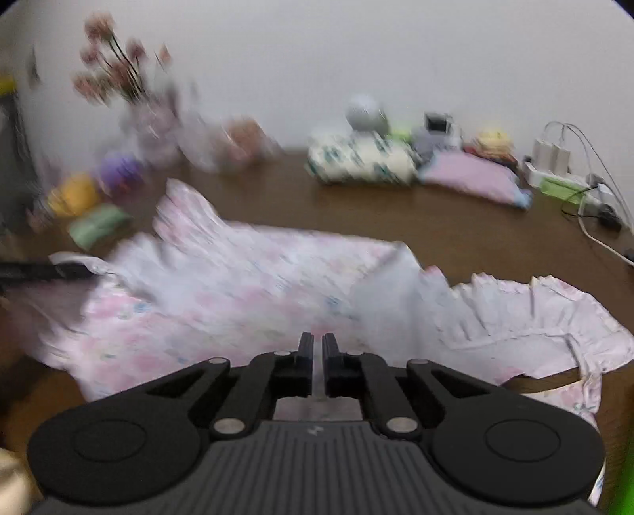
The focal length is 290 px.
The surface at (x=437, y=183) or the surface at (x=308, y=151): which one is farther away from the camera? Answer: surface at (x=308, y=151)
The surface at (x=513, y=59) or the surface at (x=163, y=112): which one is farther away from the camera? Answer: surface at (x=163, y=112)
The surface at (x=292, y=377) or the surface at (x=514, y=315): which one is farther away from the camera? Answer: surface at (x=514, y=315)
